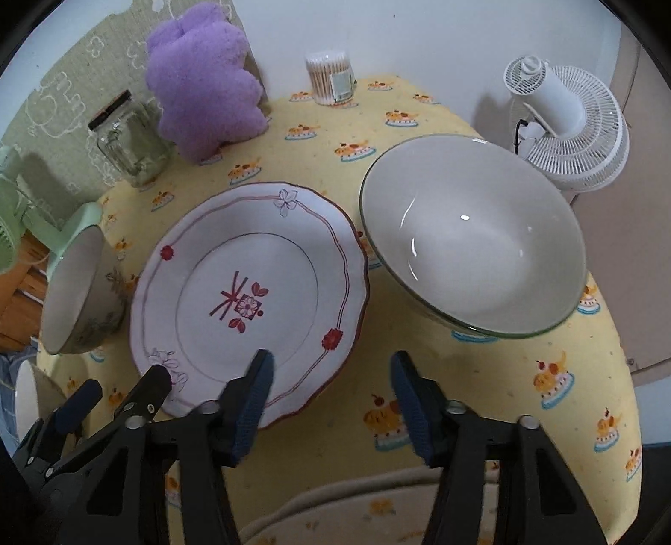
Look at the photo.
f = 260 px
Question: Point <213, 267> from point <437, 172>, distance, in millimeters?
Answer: That's roughly 174 millimeters.

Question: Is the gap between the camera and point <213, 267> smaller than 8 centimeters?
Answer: no

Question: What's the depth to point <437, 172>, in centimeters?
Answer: That's 14.5 centimeters.

